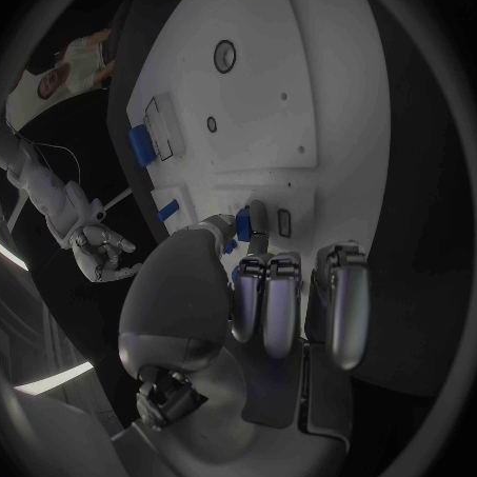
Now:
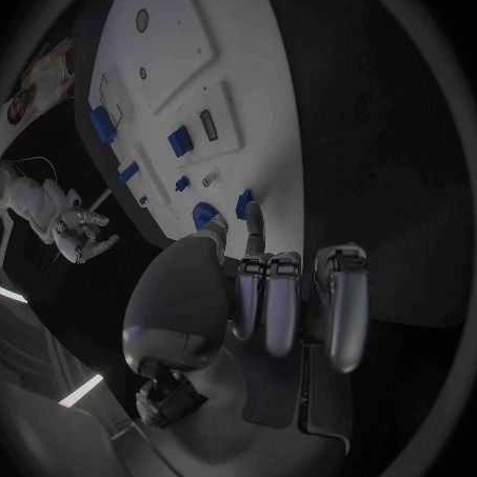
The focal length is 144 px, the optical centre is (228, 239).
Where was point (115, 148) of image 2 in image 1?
[151, 172]
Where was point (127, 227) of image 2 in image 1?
[143, 231]
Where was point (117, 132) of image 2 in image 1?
[159, 161]
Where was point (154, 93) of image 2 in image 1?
[222, 154]
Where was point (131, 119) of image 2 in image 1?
[179, 157]
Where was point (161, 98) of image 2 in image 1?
[231, 165]
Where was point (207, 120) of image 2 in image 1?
[284, 219]
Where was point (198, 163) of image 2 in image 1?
hidden
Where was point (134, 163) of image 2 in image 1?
[174, 201]
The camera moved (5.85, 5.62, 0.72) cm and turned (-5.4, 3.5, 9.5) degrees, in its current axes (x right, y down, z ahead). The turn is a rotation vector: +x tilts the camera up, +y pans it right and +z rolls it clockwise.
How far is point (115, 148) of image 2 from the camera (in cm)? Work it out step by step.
Match in image 1: (151, 172)
Lens distortion: too large to triangulate
Depth by eye ≈ 25.2 cm
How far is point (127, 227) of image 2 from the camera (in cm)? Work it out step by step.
Match in image 1: (143, 231)
Lens distortion: too large to triangulate
Depth by eye ≈ 127.7 cm
